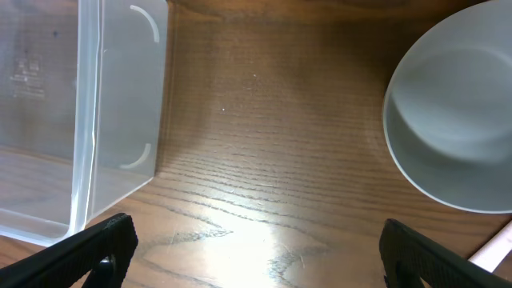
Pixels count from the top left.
Question: Which way is the container at (449, 101), left or right of the gripper jaws?
Answer: right

Question: Would the container at (449, 101) remain out ahead of the end effector after it moves 0.08 meters forward? Reply YES or NO.
Answer: YES

Question: Does the robot need to move its hand up or down, as its camera sees things, to point at the container at (449, 101)?
Answer: up

